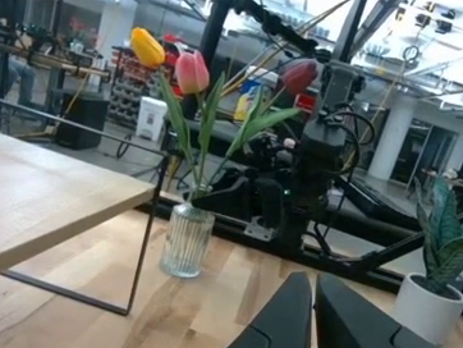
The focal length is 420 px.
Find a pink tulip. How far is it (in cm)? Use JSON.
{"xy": [191, 68], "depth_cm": 54.3}
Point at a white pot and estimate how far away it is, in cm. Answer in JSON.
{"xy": [427, 312], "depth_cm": 62.0}
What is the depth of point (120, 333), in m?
0.40
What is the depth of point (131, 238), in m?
0.62
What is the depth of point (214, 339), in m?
0.44
